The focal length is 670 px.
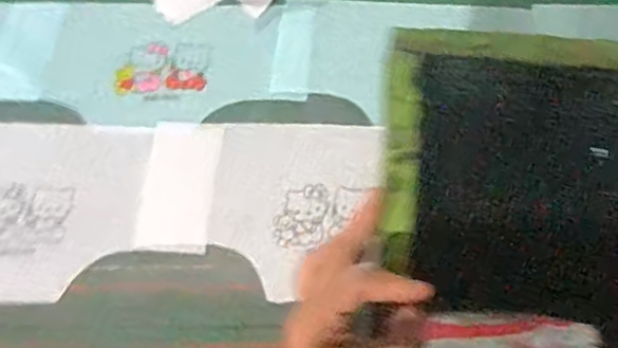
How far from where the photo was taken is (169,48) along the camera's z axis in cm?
67.0

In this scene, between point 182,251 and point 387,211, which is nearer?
point 387,211

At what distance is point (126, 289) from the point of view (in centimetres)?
60.4

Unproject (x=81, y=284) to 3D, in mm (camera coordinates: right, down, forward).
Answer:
(-177, 89, 610)

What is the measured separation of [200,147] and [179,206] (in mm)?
56

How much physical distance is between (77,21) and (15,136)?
13.0cm

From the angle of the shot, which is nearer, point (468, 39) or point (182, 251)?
point (468, 39)

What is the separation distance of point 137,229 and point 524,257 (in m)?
0.328

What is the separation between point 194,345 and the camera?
0.579m

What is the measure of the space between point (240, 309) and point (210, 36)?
10.24 inches

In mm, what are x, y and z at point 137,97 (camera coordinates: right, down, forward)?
(-148, -71, 661)

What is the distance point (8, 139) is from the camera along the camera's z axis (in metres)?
0.656

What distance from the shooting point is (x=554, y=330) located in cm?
45.8

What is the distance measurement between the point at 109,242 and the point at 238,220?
106mm

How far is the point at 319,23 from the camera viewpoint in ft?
2.123

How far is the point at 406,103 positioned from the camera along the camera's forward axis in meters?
0.477

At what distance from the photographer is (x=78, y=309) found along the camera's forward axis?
610 mm

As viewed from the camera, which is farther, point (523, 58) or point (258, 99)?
point (258, 99)

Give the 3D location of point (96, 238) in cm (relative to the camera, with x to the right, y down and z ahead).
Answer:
(-16.8, 5.3, 61.6)

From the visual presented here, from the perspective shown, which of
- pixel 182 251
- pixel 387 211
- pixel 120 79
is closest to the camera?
pixel 387 211

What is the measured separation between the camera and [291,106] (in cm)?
63.2

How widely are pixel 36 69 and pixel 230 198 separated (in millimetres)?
229

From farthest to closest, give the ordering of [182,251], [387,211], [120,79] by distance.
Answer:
1. [120,79]
2. [182,251]
3. [387,211]
